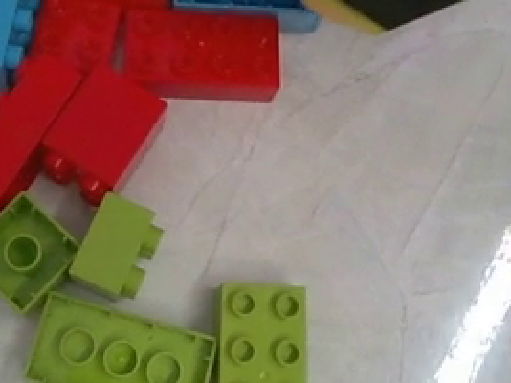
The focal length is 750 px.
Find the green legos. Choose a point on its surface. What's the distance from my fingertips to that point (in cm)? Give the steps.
Where the fingertips would meet: pixel (192, 371), depth: about 9.3 cm
Green legos: pixel (259, 376), depth: about 26.3 cm
Forward = object depth - fingertip depth = 26.3 - 9.3 = 17.0 cm
Right of the fingertips: about 2.5 cm
Down from the fingertips: about 6.6 cm
Straight-line distance = sqrt(forward^2 + right^2 + down^2) = sqrt(17.0^2 + 2.5^2 + 6.6^2) = 18.4 cm
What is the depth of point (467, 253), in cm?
30.6
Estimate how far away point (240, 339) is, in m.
0.263
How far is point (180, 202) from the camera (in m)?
0.302
